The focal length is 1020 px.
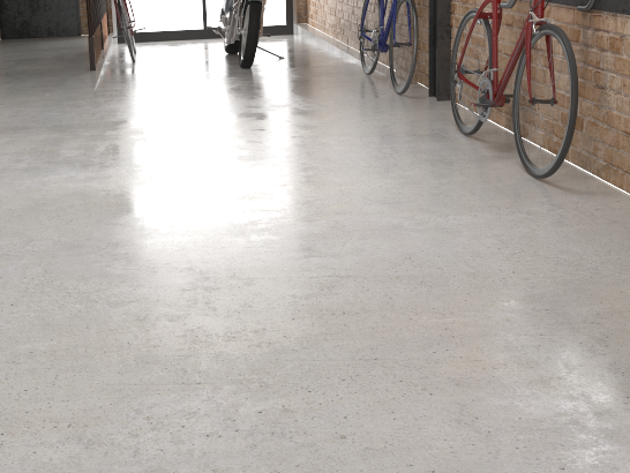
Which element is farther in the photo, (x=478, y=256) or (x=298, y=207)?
(x=298, y=207)

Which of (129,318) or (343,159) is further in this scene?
(343,159)

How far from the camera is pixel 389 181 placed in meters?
4.77

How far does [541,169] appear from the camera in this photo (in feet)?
15.4

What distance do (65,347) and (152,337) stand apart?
10.1 inches

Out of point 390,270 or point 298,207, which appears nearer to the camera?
point 390,270

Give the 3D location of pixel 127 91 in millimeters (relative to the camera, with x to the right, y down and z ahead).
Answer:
(-1443, -1115, 7737)

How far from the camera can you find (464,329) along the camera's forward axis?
304 centimetres

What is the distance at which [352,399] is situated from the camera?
2600mm

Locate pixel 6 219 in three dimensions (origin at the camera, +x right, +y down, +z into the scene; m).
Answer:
(-1.32, -0.07, 4.27)

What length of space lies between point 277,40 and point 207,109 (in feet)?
17.5

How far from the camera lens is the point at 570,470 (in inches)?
89.5

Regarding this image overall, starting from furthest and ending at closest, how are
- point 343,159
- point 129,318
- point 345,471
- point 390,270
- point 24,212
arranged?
point 343,159, point 24,212, point 390,270, point 129,318, point 345,471

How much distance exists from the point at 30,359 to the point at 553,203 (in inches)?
93.6

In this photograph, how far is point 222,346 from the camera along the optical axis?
2928 mm

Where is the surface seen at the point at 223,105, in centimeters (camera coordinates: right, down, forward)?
(-63, -90, 698)

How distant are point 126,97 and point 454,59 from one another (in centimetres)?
266

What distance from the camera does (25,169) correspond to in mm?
5206

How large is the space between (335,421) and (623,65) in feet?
8.36

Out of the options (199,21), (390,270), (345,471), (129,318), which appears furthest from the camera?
(199,21)

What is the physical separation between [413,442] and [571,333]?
81 centimetres

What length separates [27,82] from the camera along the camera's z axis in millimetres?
8426

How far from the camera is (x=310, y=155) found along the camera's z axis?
537 centimetres
